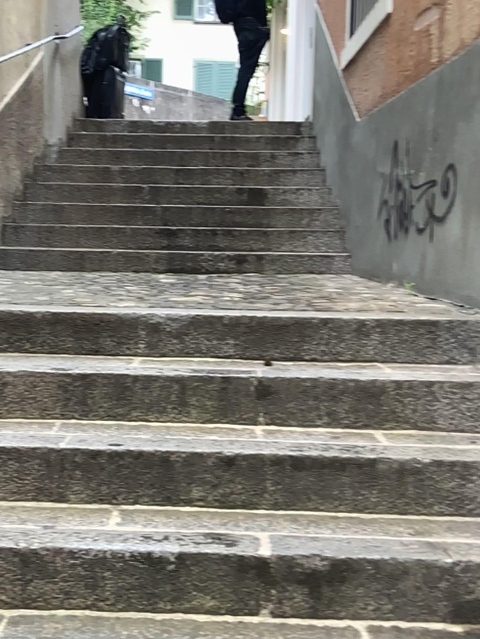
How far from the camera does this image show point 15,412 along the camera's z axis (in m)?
2.53

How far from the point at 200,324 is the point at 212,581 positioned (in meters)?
1.09

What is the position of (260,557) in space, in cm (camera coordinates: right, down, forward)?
(5, 57, 205)

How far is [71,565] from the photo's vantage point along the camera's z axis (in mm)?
2027

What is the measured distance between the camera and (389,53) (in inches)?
162

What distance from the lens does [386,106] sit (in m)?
4.16

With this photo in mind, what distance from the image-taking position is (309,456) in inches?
93.6

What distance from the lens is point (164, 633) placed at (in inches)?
75.2

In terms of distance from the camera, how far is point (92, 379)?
8.57ft

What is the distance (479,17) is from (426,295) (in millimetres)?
1087

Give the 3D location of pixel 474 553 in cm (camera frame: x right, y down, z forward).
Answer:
(55, 55, 208)

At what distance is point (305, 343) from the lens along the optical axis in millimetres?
2864

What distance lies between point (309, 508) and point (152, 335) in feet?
2.93

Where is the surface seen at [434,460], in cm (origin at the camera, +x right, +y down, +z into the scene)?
(53, 39, 239)

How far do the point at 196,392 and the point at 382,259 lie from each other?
1973mm

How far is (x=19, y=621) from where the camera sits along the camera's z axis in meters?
1.93
